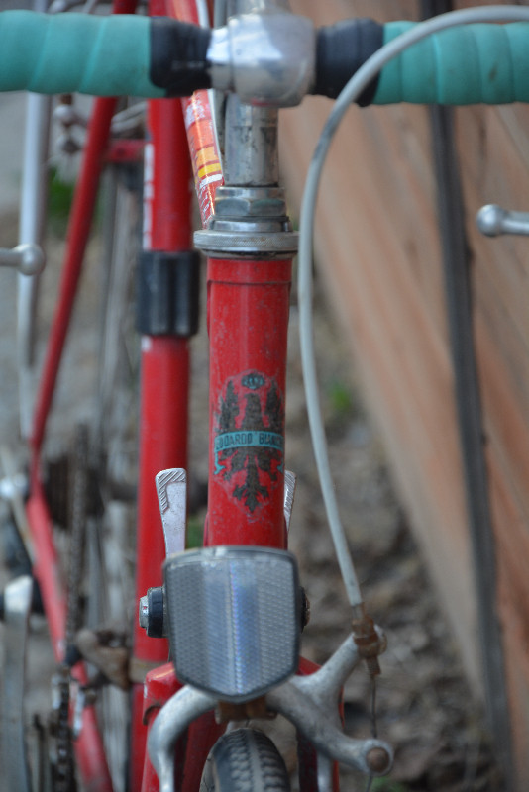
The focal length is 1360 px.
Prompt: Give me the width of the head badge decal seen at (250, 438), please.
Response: around 1.1 inches

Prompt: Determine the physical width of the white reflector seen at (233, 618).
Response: around 1.9 inches

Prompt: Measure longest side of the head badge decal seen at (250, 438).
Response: around 2.3 inches

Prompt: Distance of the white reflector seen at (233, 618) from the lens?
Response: around 20.3 inches

